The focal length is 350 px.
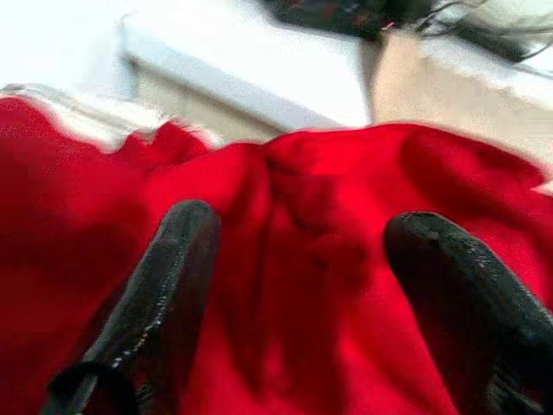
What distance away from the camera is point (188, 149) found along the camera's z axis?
0.744 feet

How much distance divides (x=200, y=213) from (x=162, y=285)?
26 mm

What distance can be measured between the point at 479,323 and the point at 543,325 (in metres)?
0.010

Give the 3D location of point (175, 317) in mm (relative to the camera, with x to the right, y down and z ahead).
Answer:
(-18, 21, 64)

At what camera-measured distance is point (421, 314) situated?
0.085 meters

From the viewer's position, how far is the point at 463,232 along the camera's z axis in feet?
0.256

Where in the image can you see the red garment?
(294, 286)

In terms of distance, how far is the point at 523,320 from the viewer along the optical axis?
5.7 centimetres

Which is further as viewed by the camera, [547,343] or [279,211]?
[279,211]

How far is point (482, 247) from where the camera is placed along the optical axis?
73 mm

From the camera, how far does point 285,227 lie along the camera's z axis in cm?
16.0

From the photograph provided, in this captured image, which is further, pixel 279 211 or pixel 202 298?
pixel 279 211

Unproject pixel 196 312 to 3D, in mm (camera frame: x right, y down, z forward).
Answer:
(-18, 24, 78)

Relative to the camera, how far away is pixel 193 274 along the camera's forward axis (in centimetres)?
7.3

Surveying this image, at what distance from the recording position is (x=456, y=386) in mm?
70

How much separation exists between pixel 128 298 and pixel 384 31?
17.22 inches

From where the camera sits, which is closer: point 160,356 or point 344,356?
point 160,356
